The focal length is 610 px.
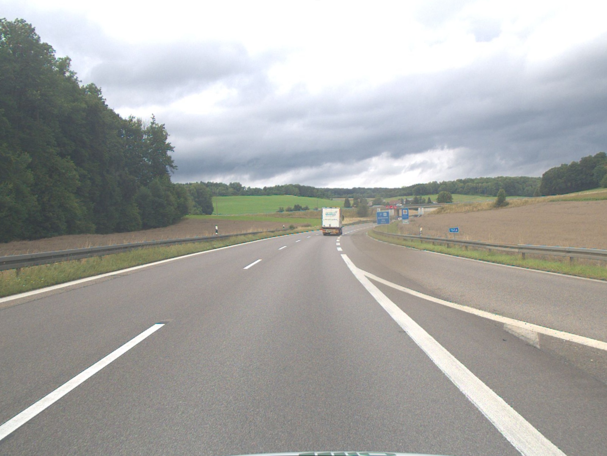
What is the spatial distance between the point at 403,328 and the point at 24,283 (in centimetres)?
946

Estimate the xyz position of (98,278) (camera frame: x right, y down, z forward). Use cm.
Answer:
(-579, 136, 1745)

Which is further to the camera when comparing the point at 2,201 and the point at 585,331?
the point at 2,201

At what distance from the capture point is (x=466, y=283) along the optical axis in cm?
1660

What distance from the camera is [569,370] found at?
660 centimetres

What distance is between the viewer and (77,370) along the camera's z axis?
646cm

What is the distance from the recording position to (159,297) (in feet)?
42.5

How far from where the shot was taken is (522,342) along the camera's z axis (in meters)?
8.22

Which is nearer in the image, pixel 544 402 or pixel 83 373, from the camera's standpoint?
pixel 544 402

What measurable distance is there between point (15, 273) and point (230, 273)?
20.4ft

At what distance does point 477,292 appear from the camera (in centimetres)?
1431

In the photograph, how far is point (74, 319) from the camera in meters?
10.0

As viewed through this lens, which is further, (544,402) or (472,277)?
(472,277)

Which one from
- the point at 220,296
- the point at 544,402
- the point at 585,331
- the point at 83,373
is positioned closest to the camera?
the point at 544,402

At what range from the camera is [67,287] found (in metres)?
15.2

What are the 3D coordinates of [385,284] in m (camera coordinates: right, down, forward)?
(2.20, 1.43, 16.37)

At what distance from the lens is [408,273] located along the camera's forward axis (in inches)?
786

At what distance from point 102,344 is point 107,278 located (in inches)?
396

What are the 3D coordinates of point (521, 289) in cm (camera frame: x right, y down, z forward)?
(532, 144, 1490)

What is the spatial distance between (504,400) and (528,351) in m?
2.44

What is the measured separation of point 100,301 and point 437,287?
8.17 m

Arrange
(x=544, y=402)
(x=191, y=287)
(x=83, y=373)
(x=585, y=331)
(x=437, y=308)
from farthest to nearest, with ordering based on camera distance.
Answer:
(x=191, y=287)
(x=437, y=308)
(x=585, y=331)
(x=83, y=373)
(x=544, y=402)

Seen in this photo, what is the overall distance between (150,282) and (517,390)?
12.2 meters
